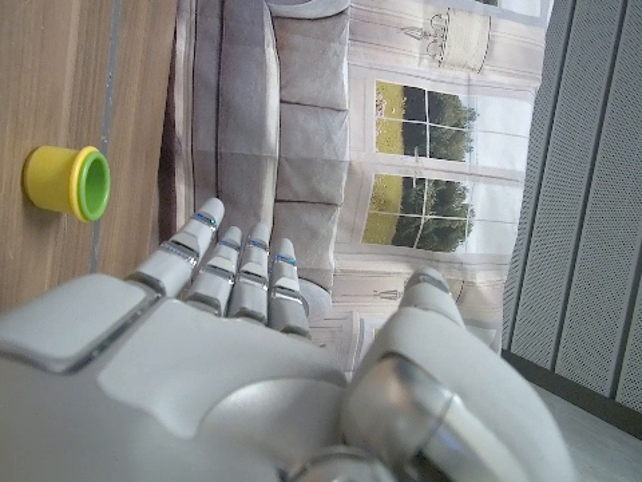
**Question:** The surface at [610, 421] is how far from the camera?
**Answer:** Around 112.2 cm.

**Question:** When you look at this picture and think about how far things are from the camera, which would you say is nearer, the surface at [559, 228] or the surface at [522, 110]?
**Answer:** The surface at [522, 110] is closest.

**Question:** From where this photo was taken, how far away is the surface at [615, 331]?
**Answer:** Looks like 112.9 cm.

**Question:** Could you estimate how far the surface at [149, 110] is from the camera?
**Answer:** That's 45.6 cm.

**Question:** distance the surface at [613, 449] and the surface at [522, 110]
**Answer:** Straight line: 98.9 cm.

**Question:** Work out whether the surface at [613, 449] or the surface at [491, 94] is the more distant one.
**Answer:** My answer is the surface at [613, 449].

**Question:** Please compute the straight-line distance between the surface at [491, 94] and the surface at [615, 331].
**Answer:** 98.5 cm or so.

